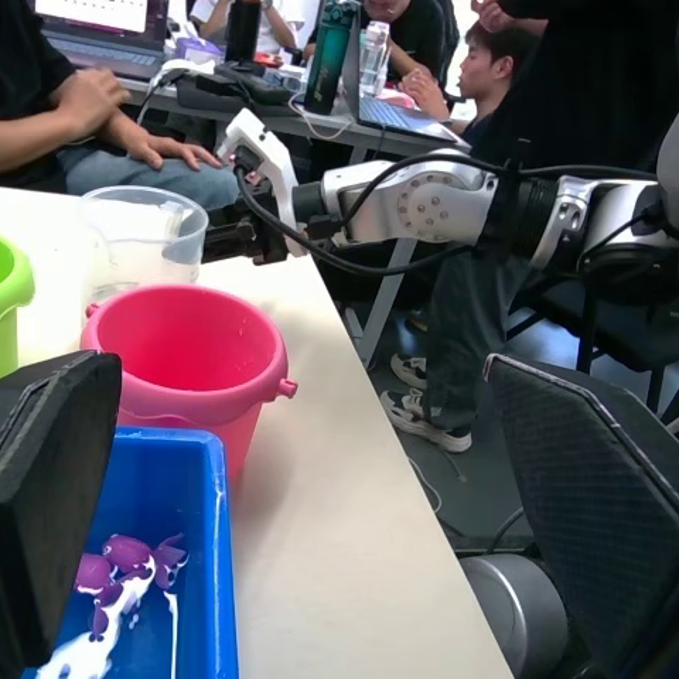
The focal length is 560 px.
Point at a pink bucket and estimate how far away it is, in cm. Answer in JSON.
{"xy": [202, 357], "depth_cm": 35.3}
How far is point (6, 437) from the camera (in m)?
0.063
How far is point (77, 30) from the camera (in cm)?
119.9
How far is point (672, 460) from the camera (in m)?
0.064
